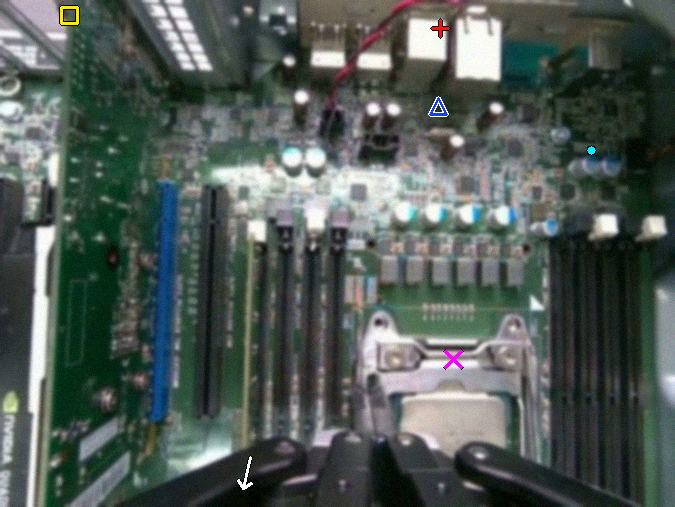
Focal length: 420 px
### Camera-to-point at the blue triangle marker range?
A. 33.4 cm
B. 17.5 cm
B. 17.5 cm

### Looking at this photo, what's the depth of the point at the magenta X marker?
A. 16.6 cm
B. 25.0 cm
A. 16.6 cm

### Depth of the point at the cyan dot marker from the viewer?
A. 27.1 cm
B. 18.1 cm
B. 18.1 cm

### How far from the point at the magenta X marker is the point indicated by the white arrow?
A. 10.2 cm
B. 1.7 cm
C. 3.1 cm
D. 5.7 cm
A. 10.2 cm

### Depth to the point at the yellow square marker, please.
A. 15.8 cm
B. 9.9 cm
B. 9.9 cm

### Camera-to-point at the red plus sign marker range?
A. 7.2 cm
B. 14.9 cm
B. 14.9 cm

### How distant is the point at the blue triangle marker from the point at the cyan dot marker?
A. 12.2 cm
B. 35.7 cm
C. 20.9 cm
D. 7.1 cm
D. 7.1 cm

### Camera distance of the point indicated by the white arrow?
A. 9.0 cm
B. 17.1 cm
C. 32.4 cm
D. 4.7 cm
A. 9.0 cm

